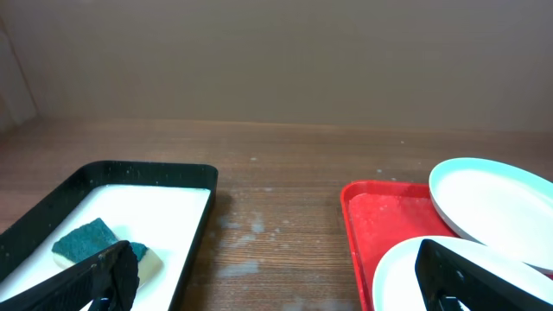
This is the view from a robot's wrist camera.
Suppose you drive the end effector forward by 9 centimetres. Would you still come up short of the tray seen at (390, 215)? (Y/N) Y.
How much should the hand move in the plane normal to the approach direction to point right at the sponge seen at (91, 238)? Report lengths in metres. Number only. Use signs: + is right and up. (-0.186, -0.124)
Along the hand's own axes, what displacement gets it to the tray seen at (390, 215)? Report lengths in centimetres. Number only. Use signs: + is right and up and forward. (14.9, -15.8, 22.4)
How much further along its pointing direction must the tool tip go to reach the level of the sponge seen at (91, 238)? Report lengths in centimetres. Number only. 14.3
